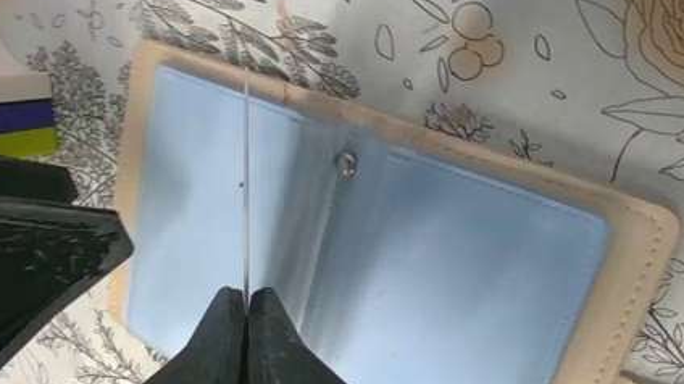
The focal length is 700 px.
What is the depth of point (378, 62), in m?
0.180
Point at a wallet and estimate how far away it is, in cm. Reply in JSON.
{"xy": [460, 267], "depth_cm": 16.9}
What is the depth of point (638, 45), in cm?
14.4
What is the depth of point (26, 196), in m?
0.221
